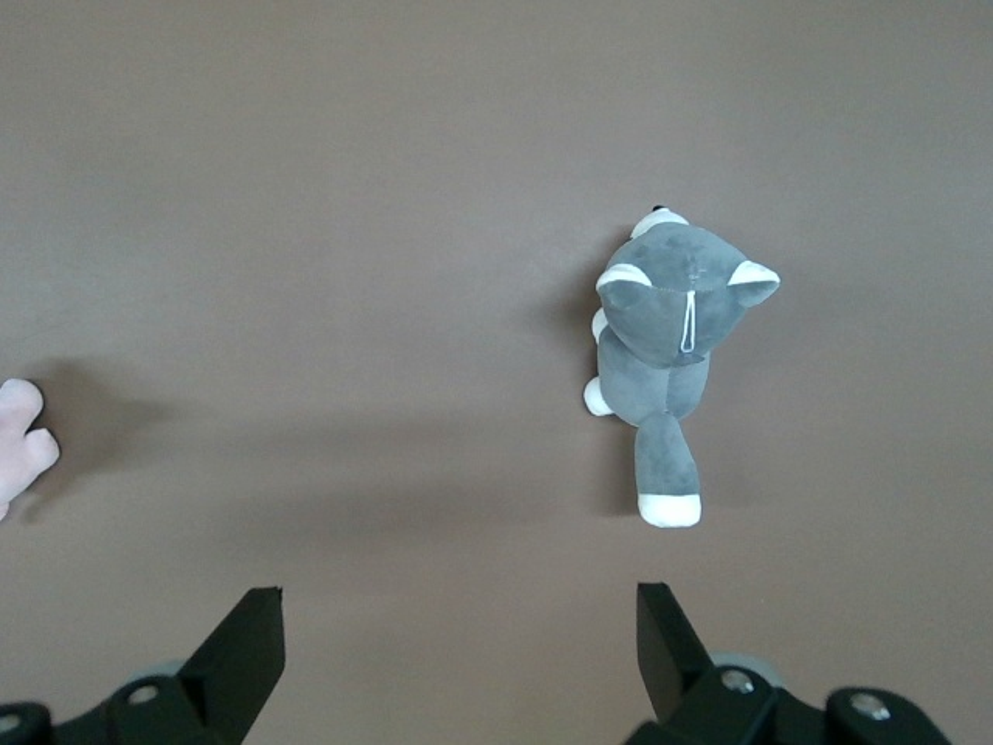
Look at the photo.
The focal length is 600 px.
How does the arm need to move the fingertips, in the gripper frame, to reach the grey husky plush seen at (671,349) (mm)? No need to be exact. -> right: 150; up: 43; forward: 320
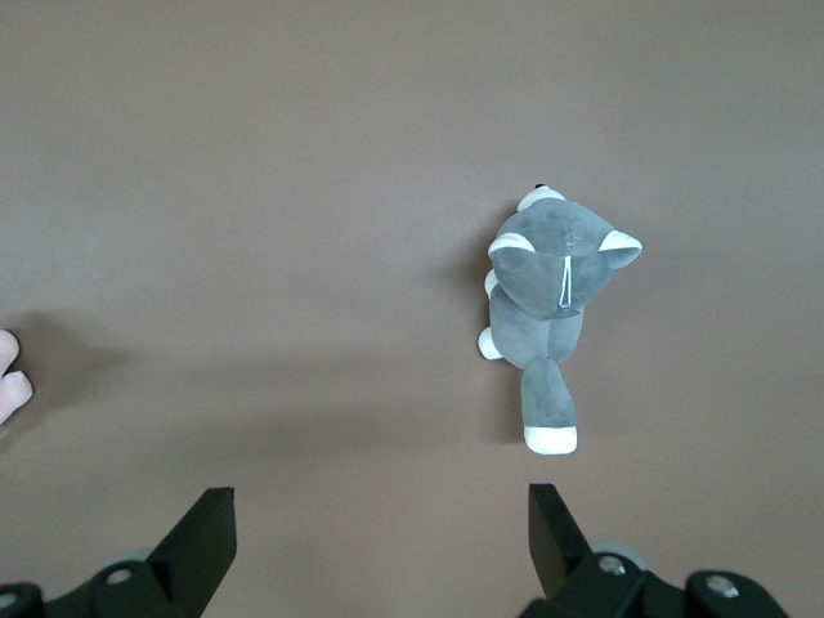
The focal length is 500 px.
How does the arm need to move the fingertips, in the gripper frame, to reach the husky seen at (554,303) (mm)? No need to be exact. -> right: 144; up: 32; forward: 308
